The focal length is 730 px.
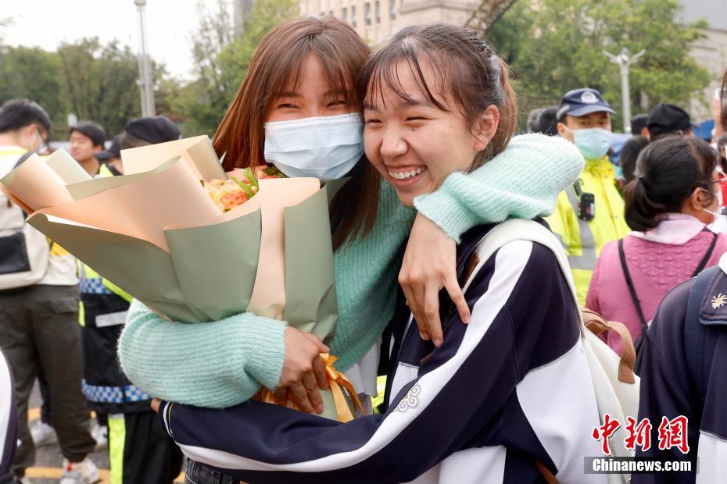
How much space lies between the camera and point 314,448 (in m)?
1.62

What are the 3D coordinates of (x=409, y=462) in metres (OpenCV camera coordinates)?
(0.10, 0.48, 1.57)

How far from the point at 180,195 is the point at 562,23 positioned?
4347 centimetres

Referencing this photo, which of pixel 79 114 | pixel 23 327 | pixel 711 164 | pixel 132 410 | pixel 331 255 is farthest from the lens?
pixel 79 114

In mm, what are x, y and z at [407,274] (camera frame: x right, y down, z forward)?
(105, 77, 1728)

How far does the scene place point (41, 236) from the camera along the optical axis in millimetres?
4699

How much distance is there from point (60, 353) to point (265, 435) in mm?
3802

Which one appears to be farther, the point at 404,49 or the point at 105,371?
the point at 105,371

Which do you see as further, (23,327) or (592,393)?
(23,327)

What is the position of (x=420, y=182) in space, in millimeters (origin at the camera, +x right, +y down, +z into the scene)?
(144, -151, 1839)

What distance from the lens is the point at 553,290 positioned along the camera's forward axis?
162 centimetres

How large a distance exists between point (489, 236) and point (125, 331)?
0.99m

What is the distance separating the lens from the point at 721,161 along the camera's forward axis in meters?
4.04

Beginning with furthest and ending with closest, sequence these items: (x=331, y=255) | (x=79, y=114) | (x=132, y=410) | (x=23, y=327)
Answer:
1. (x=79, y=114)
2. (x=23, y=327)
3. (x=132, y=410)
4. (x=331, y=255)

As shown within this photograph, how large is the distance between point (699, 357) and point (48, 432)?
5.56m

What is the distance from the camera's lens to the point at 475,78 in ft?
5.88

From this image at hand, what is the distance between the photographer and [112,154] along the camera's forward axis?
670 cm

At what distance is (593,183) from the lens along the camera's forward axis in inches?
189

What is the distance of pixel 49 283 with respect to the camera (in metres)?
4.85

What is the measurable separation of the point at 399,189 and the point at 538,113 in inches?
210

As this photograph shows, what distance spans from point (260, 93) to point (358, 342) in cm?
75

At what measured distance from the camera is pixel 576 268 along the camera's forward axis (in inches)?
176

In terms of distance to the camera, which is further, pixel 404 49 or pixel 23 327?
pixel 23 327
